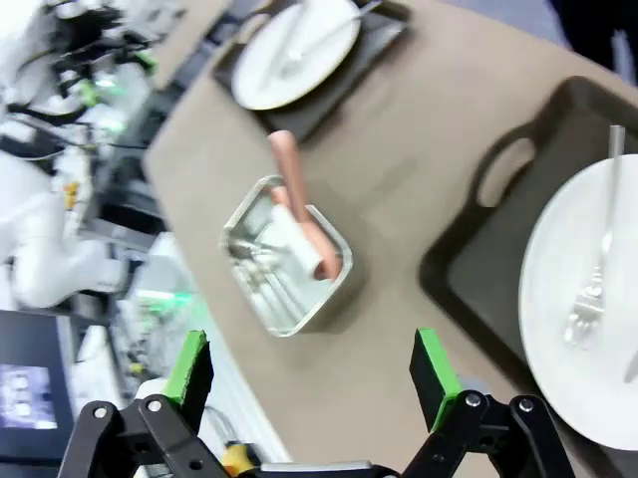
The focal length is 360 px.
- distance from camera to the spot at pixel <174, 330>: 828 mm.
- distance from camera to the spot at pixel <128, 105>: 1620 mm.
- distance from camera to the spot at pixel <548, 318>: 263 mm.
